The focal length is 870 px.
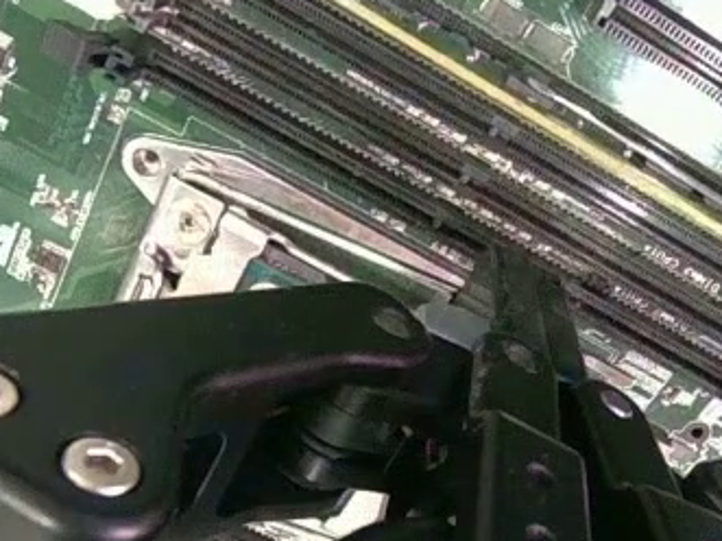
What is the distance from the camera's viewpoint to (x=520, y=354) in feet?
0.403

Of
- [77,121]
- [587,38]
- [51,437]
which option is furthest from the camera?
[77,121]

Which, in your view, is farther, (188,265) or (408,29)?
(188,265)

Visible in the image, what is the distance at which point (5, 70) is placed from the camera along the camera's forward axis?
0.172 metres

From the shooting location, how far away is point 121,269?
185 millimetres

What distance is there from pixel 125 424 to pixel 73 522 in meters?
0.012

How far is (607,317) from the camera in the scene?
6.74 inches

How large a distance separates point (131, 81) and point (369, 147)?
4.3 centimetres

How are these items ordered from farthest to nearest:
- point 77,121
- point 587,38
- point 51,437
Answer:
point 77,121 > point 587,38 > point 51,437

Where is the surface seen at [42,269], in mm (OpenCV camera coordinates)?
(-66, 0, 188)

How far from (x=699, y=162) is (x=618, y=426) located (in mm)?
64

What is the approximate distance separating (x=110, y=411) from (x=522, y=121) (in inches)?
4.07

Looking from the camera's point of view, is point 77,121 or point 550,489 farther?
point 77,121

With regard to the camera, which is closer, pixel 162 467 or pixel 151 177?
pixel 162 467

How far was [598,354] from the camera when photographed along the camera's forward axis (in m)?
0.177

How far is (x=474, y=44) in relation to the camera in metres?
0.155

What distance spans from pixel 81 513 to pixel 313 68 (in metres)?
0.109

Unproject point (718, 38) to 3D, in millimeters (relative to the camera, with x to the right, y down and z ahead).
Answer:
(63, -41, 150)

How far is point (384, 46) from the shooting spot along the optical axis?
0.156 m

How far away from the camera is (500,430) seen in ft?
0.307

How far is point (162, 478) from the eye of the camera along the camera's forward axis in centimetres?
7.3

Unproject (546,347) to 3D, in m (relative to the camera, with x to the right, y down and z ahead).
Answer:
(0.029, 0.012, 0.132)

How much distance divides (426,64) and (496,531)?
10.0 centimetres
